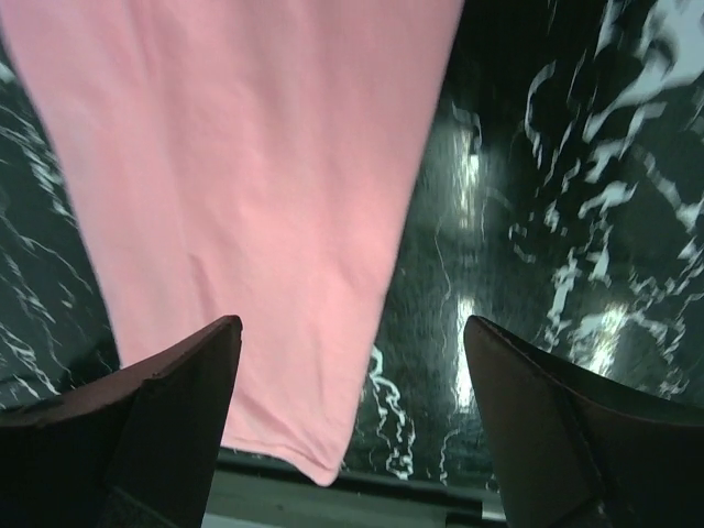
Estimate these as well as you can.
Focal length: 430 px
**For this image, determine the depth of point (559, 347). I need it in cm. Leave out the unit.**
25.2

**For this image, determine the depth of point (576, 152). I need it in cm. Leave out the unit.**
18.2

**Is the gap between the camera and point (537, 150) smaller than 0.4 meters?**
yes

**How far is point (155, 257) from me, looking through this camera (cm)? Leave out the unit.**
26.3

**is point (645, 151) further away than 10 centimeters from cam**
yes

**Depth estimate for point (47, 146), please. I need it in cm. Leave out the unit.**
23.9

